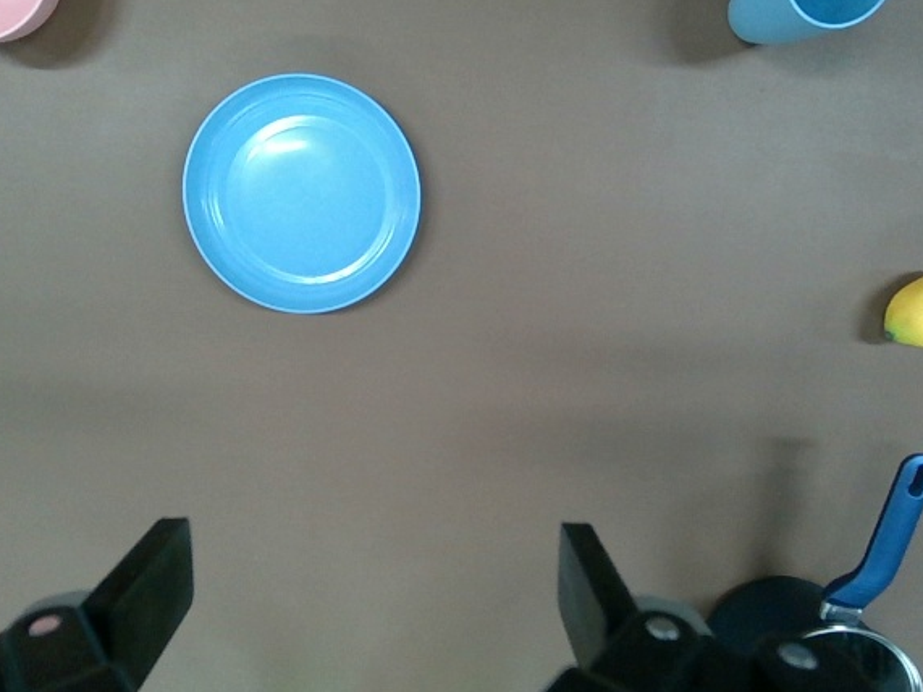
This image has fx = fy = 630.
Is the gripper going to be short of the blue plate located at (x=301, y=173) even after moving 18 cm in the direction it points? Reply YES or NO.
YES

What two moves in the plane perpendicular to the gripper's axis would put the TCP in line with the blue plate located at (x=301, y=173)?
9.0 cm to the left; 13.2 cm up

